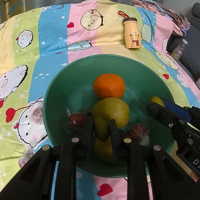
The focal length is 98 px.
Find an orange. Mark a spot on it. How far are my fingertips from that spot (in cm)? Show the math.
Where the fingertips would meet: pixel (102, 122), depth ≈ 13.1 cm
Orange: pixel (109, 86), depth ≈ 17.9 cm
Forward = object depth − fingertip depth = 17.9 − 13.1 = 4.8 cm
Right of the fingertips ≈ 1.2 cm
Down from the fingertips ≈ -5.5 cm
Distance = √(forward² + right² + down²) = √(4.8² + 1.2² + (-5.5)²) = 7.4 cm
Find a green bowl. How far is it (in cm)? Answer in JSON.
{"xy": [57, 82], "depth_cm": 14.4}
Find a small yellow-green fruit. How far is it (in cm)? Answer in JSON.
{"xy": [101, 131], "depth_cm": 10.7}
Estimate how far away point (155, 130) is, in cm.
15.1
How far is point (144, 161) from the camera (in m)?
0.052
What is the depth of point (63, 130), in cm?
13.3
